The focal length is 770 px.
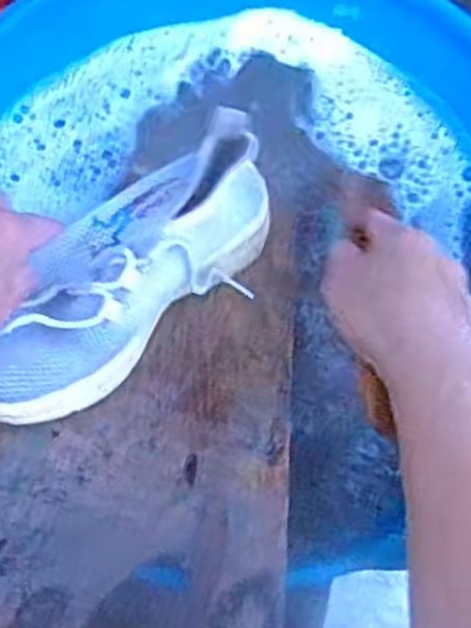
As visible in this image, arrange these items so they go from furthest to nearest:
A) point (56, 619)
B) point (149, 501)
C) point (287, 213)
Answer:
point (287, 213) → point (149, 501) → point (56, 619)

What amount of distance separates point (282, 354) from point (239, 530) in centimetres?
11.9

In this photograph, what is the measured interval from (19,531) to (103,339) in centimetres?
10.6

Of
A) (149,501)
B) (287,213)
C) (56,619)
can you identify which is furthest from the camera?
(287,213)

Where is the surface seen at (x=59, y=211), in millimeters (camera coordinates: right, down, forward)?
(-119, -67, 509)

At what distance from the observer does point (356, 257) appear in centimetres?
43.0

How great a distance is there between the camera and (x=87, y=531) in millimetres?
365

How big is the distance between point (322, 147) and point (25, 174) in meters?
0.203

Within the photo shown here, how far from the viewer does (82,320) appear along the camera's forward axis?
386mm

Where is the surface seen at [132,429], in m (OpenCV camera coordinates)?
(-0.056, 0.063, 0.407)

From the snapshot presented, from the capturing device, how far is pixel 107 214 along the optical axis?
45.6cm

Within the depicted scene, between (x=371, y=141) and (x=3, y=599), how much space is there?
38.2 centimetres

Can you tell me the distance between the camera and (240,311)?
0.476 metres

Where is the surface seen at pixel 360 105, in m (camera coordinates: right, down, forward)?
(0.082, -0.141, 0.556)

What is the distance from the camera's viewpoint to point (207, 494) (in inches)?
15.40

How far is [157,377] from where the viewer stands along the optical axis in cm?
43.2

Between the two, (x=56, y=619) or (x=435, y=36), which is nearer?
(x=56, y=619)

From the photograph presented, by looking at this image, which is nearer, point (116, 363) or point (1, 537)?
point (1, 537)

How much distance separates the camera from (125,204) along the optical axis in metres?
0.462

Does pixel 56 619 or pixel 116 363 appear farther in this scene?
pixel 116 363

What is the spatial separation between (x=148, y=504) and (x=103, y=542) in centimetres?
3.0

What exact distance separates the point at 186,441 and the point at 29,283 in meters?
0.123

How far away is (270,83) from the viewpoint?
1.808 feet
